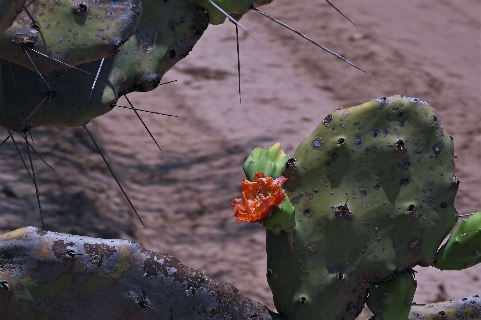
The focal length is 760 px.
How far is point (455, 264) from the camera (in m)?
0.447
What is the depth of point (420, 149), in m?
0.441
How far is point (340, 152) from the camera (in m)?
0.439
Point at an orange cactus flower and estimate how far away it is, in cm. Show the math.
Position in the image: (258, 198)
Opposite edges: (235, 219), (283, 176)
Size in the image = √((283 − 235)² + (219 − 176)²) = 64 px
Physical size ≈ 3.5 cm
Distance from the camera = focal length × physical size / size in the image = 760 × 3.5 / 64 = 41.6 cm
